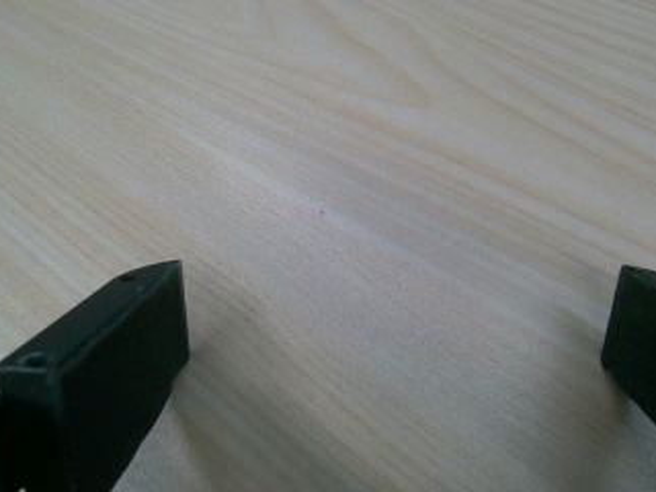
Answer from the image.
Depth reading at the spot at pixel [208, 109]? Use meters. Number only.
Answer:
0.132
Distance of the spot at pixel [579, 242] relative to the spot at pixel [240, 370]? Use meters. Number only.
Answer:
0.086
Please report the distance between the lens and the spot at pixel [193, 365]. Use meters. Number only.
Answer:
0.098
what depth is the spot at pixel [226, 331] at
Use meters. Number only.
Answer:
0.101
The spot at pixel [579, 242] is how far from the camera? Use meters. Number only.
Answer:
0.108
